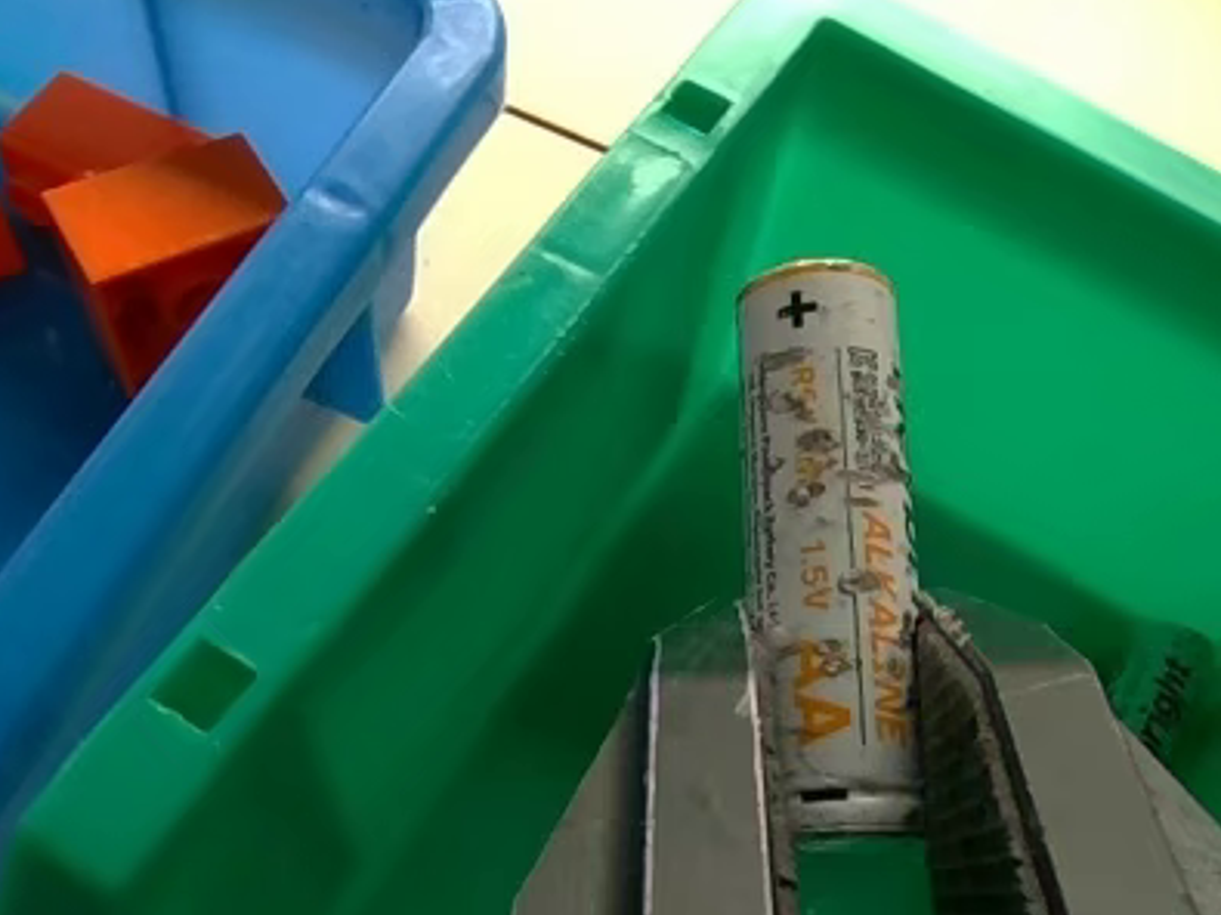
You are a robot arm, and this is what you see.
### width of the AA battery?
1.4 centimeters

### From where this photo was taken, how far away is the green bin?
18.0 centimeters

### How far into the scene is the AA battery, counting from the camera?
10.3 centimeters

